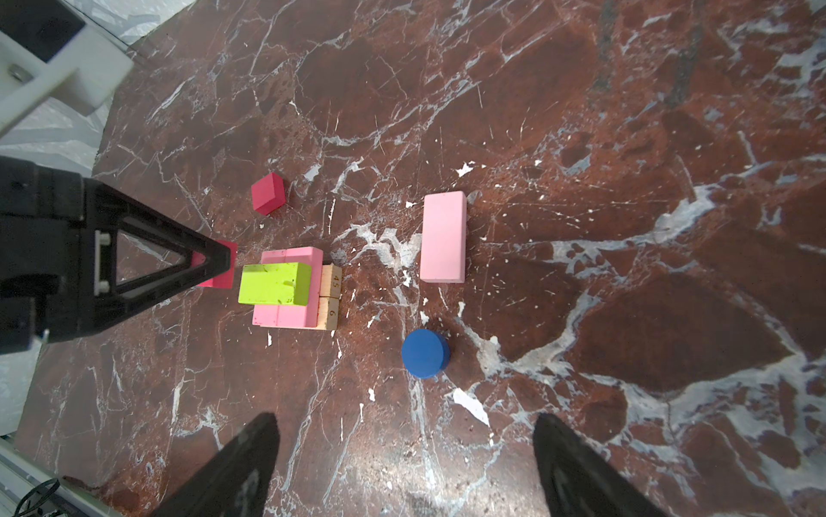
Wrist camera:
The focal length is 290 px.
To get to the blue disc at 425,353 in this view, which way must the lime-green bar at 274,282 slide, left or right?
Right
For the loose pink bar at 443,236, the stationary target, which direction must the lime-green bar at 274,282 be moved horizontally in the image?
Right
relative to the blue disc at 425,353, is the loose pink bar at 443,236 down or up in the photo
Up
